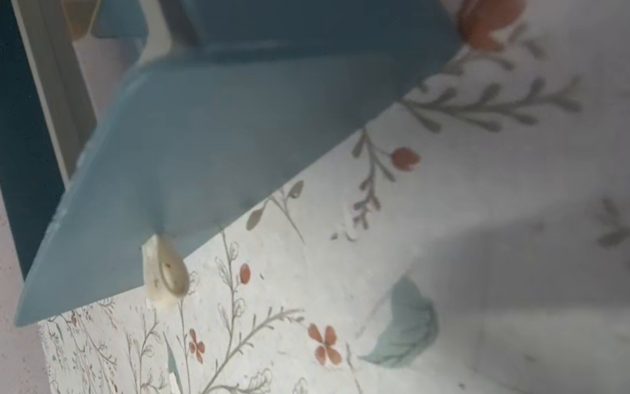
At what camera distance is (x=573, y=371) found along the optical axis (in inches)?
3.96

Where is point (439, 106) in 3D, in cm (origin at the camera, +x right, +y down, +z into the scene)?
(2.4, -1.7, 10.9)

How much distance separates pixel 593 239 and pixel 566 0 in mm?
37

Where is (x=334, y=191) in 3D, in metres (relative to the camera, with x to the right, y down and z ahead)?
(0.004, -0.001, 0.133)

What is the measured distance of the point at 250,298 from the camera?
168mm

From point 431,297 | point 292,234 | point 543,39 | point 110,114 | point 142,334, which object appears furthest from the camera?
point 142,334

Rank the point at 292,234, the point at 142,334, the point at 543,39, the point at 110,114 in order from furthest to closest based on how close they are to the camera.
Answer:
the point at 142,334 → the point at 292,234 → the point at 543,39 → the point at 110,114

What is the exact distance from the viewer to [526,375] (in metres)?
0.11

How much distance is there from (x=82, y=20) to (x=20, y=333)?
53.6 centimetres

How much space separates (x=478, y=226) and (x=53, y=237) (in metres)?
0.09

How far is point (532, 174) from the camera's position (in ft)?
0.33

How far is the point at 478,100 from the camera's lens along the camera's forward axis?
104 mm

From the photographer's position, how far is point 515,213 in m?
0.10

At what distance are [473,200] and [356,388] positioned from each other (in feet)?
0.20

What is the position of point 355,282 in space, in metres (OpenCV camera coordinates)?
(0.009, 0.021, 0.133)

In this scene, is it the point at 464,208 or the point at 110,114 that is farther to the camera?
the point at 464,208

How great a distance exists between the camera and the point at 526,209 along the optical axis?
0.10 m

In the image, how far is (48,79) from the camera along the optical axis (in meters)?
0.17

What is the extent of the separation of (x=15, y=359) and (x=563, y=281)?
675 millimetres

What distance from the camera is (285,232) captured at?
150mm

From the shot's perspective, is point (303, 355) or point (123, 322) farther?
point (123, 322)

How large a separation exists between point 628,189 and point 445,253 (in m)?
0.03

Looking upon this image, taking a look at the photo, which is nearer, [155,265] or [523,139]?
[523,139]
